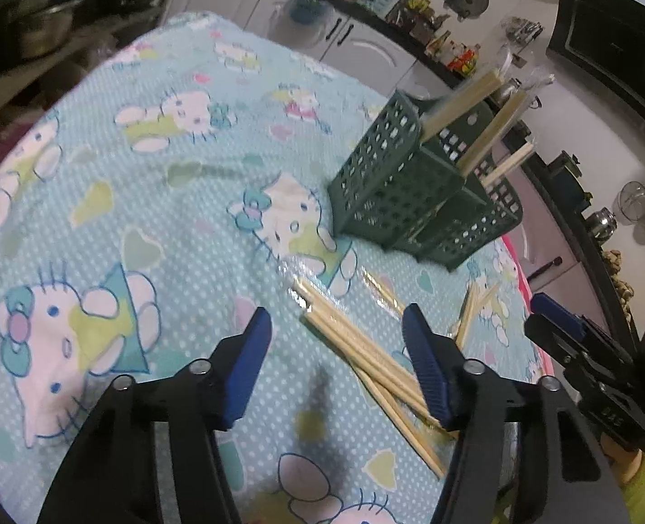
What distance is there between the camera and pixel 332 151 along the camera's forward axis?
320 mm

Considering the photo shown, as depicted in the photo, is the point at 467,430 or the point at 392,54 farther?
the point at 392,54

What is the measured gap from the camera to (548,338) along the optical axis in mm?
134

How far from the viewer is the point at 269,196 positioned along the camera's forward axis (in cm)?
22.5

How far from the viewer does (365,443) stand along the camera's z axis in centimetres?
15.4

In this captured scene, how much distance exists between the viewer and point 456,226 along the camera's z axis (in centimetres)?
25.3

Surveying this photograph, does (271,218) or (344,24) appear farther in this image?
(344,24)

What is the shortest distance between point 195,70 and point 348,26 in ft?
3.628

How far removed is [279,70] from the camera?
0.383m

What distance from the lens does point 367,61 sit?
1101mm

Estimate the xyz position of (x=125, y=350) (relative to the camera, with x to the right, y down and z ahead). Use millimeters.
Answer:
(-103, 47, 114)

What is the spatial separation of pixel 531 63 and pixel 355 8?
110.7 cm

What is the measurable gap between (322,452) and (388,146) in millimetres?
217

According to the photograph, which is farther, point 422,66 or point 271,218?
point 422,66

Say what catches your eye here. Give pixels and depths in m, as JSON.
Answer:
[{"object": "cat-print tablecloth", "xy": [152, 212], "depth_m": 0.161}, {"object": "dark green slotted utensil basket", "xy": [406, 194], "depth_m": 0.214}]

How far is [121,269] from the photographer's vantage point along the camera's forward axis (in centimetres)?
13.3

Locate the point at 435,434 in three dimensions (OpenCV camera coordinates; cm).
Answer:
(9.0, 14.2, 18.2)

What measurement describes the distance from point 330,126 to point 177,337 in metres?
0.328
